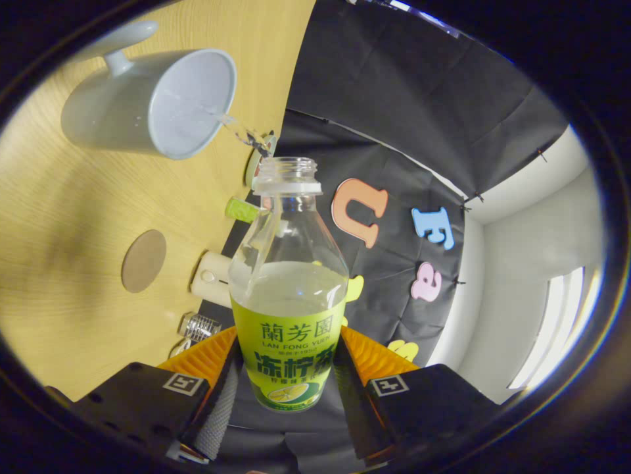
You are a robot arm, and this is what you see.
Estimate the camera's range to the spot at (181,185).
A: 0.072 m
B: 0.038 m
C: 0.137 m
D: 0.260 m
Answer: D: 0.260 m
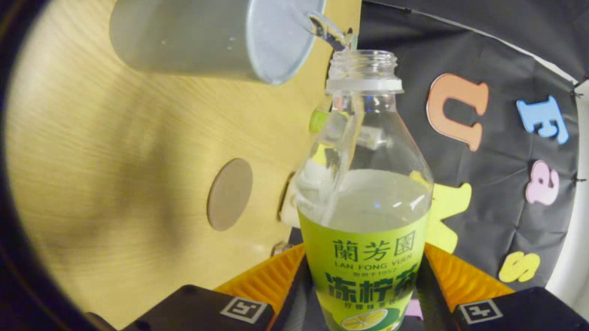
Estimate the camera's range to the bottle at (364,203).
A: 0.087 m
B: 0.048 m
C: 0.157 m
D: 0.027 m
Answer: A: 0.087 m
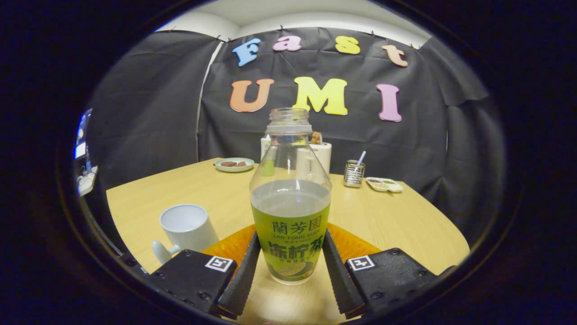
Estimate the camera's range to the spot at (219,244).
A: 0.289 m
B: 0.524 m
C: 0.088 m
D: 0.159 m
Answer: C: 0.088 m
